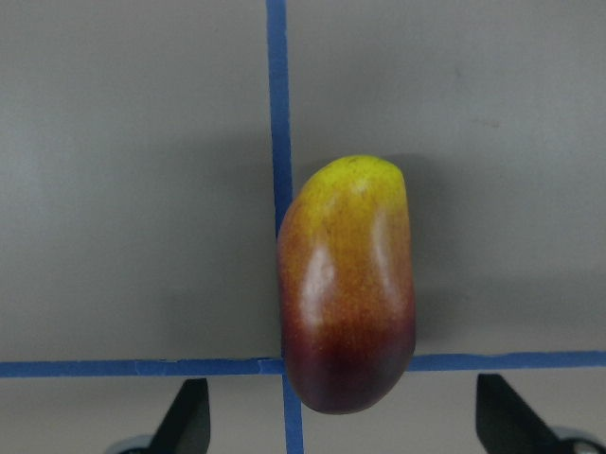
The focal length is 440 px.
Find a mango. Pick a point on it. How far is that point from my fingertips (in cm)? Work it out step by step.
Where the fingertips would meet: pixel (339, 386), depth ≈ 16.0 cm
Mango: pixel (344, 236), depth ≈ 18.0 cm
Forward = object depth - fingertip depth = 18.0 - 16.0 = 2.0 cm
Right of the fingertips ≈ 0.3 cm
Down from the fingertips ≈ -5.4 cm
Distance = √(forward² + right² + down²) = √(2.0² + 0.3² + (-5.4)²) = 5.8 cm
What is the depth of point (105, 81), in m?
0.225
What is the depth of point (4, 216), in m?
0.238
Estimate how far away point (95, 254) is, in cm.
24.0
